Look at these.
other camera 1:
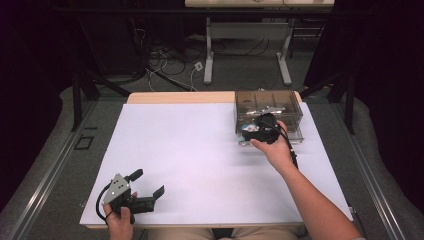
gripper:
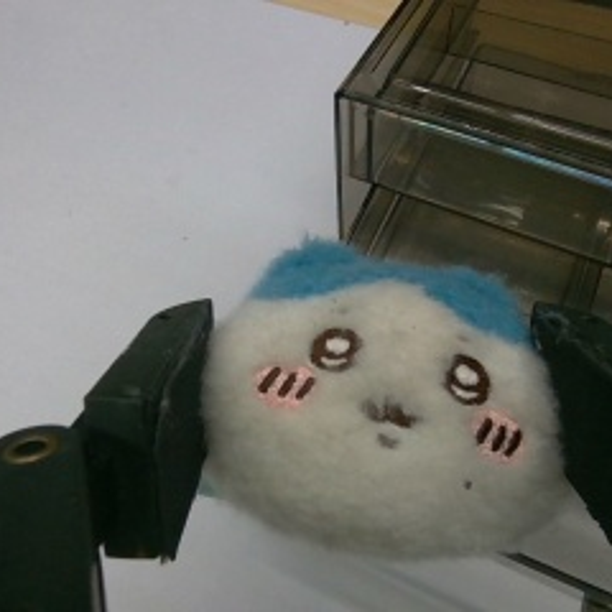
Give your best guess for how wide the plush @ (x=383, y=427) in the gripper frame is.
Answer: Approx. 5.0 cm
